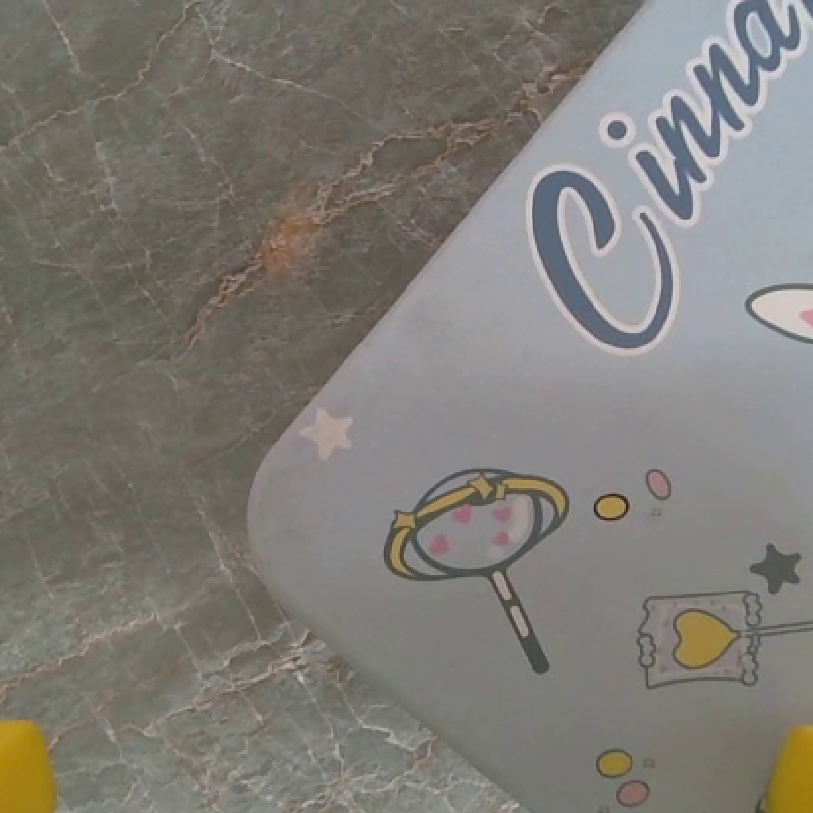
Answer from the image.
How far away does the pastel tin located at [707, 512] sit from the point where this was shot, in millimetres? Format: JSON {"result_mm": 92}
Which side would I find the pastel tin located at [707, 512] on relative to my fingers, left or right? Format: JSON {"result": "right"}
